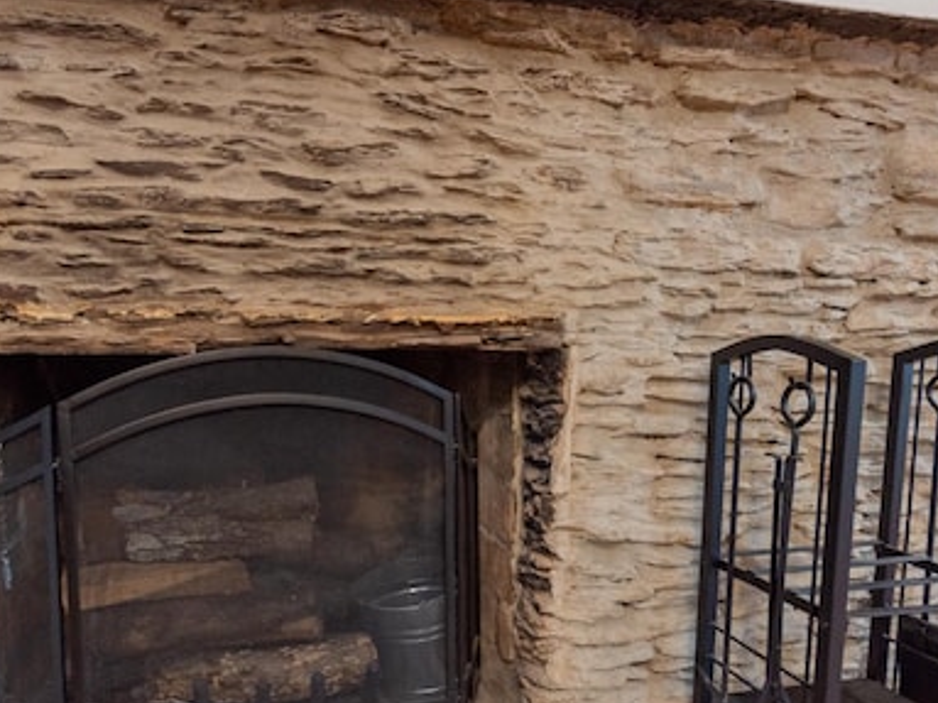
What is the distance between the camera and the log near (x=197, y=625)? 134cm
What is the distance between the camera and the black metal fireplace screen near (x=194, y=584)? 134cm
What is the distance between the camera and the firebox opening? 136cm
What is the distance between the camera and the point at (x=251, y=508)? 134cm
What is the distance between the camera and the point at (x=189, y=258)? 122cm
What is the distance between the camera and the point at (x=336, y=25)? 121cm
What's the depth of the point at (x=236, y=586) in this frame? 136cm
